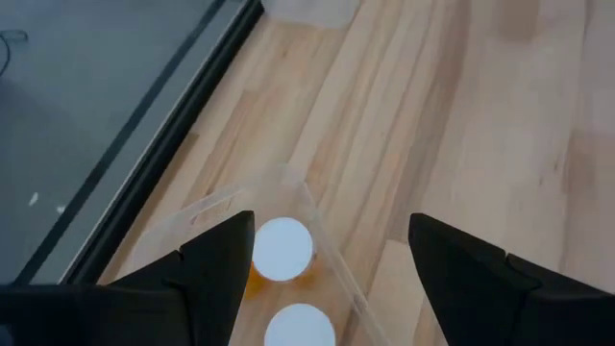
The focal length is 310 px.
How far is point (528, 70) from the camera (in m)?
0.335
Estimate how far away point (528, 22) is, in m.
0.365
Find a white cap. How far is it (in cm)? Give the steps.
Pixel: (300, 327)
Edge pixels: (268, 324), (332, 324)
Span in the image = 332 - 268 = 64 px
True span ≈ 4.0 cm
Distance from the camera = focal length * true span / span in the image = 310 * 4.0 / 64 = 19.4 cm
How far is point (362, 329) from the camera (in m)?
0.252
